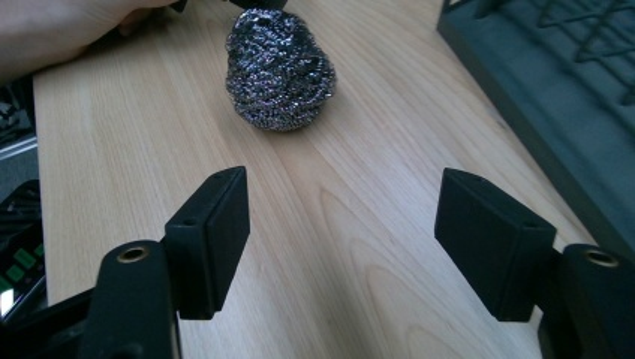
[request] Could you work out the distance between the spot at pixel x=605, y=271 and the spot at pixel x=447, y=325, in m? Tell me briefly.
[reply] 0.085 metres
[request] How far from the camera would you say the spot at pixel x=36, y=129 is, in m? Tell me briefly.
[reply] Depth: 0.217 metres.
[request] Tell me how far into the scene the spot at pixel x=450, y=317 sits, measured from the camera. [m] Tell me briefly.
[reply] Roughly 0.134 metres from the viewpoint.
[request] what is the distance from camera to the spot at pixel x=90, y=235 minus the distance to the spot at pixel x=545, y=258
[m] Tell me briefly.
[reply] I'd say 0.104 metres.
[request] From this vantage point, how far off is the spot at pixel x=432, y=114, in m? Tell me briefly.
[reply] Roughly 0.191 metres.
[request] what depth is the spot at pixel x=605, y=271 at
[m] Tell me briefly.
[reply] It's about 0.058 metres away.
[request] Estimate depth: the spot at pixel x=447, y=325. [m] Tell me briefly.
[reply] About 0.132 metres.
